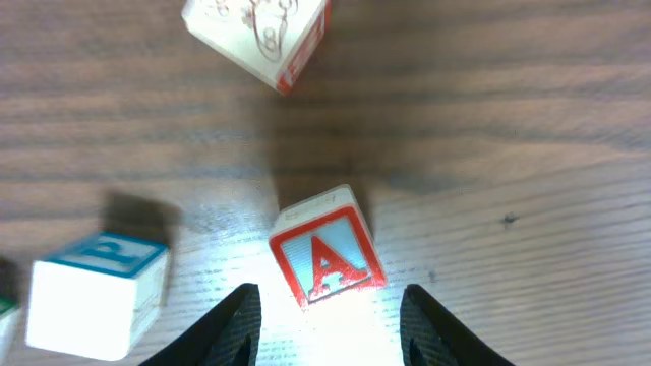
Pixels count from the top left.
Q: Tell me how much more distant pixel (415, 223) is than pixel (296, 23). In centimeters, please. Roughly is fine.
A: 4
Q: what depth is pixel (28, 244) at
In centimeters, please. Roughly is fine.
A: 13
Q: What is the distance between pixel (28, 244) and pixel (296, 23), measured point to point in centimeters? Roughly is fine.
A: 14
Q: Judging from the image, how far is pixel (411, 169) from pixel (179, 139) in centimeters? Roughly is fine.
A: 9
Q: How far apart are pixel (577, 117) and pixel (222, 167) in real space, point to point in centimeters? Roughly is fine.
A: 14
